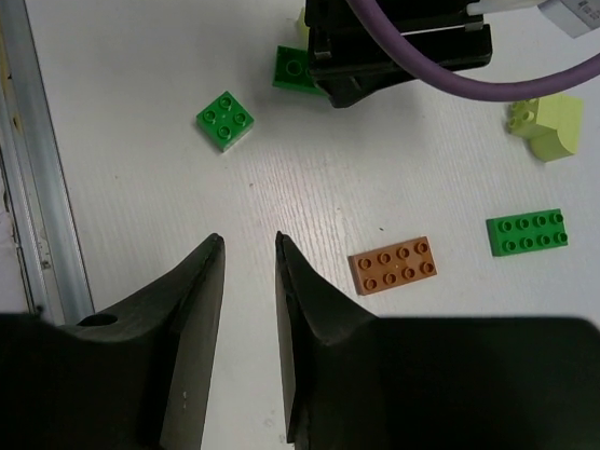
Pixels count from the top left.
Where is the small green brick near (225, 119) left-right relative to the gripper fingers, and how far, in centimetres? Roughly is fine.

3 centimetres to the left

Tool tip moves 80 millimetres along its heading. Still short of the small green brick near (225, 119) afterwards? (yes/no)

Yes

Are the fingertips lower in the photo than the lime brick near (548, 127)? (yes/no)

Yes

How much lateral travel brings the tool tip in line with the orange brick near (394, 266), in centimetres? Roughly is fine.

11 centimetres to the right

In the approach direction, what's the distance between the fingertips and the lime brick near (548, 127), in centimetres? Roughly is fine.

Approx. 18 centimetres

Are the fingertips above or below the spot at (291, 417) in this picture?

Above

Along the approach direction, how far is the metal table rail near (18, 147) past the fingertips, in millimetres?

Approx. 149 millimetres

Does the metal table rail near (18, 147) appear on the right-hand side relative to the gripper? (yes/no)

No

